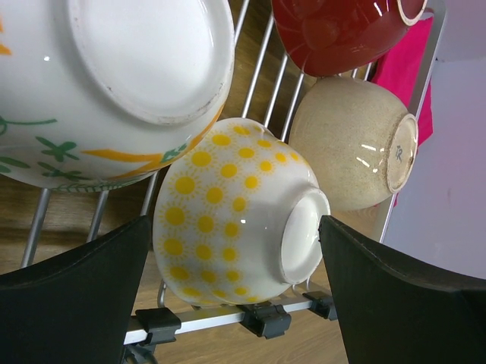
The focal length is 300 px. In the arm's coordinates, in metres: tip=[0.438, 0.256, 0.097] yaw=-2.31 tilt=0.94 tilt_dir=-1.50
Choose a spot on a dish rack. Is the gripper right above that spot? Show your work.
Dish rack: at (267, 318)
Where the gripper would land: (232, 222)
Gap right in the picture ≈ 0.029 m
Gap up in the picture ≈ -0.074 m
Picture right, in the arm's axes = (cos(yaw), sin(yaw)) = (cos(-2.31), sin(-2.31)) = (-0.674, -0.739)
Picture up, in the arm's axes = (-sin(yaw), cos(yaw)) = (0.739, -0.674)
Move = gap right · picture right + gap up · picture up = 0.029 · (-0.674, -0.739) + (-0.074) · (0.739, -0.674) = (-0.074, 0.028) m
Target = tip + move = (0.438, 0.256) + (-0.074, 0.028) = (0.364, 0.284) m
Length of the move = √((-0.074)² + 0.028²) = 0.079 m
Lined up (within 0.02 m)? 0.079 ≥ 0.02, so no
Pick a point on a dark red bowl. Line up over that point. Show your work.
Dark red bowl: at (331, 37)
Where the gripper would land: (232, 222)
Gap right in the picture ≈ 0.091 m
Gap up in the picture ≈ 0.099 m
Picture right, in the arm's axes = (cos(yaw), sin(yaw)) = (cos(-2.31), sin(-2.31)) = (-0.674, -0.739)
Picture up, in the arm's axes = (-sin(yaw), cos(yaw)) = (0.739, -0.674)
Move = gap right · picture right + gap up · picture up = 0.091 · (-0.674, -0.739) + 0.099 · (0.739, -0.674) = (0.012, -0.134) m
Target = tip + move = (0.438, 0.256) + (0.012, -0.134) = (0.450, 0.122) m
Length of the move = √(0.012² + (-0.134)²) = 0.135 m
Lined up to begin with (within 0.02 m)? 0.135 ≥ 0.02, so no
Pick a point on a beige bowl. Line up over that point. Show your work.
Beige bowl: at (355, 133)
Where the gripper would land: (232, 222)
Gap right in the picture ≈ 0.102 m
Gap up in the picture ≈ 0.038 m
Picture right, in the arm's axes = (cos(yaw), sin(yaw)) = (cos(-2.31), sin(-2.31)) = (-0.674, -0.739)
Picture up, in the arm's axes = (-sin(yaw), cos(yaw)) = (0.739, -0.674)
Move = gap right · picture right + gap up · picture up = 0.102 · (-0.674, -0.739) + 0.038 · (0.739, -0.674) = (-0.041, -0.101) m
Target = tip + move = (0.438, 0.256) + (-0.041, -0.101) = (0.397, 0.155) m
Length of the move = √((-0.041)² + (-0.101)²) = 0.109 m
Lined up to begin with (within 0.02 m)? 0.109 ≥ 0.02, so no
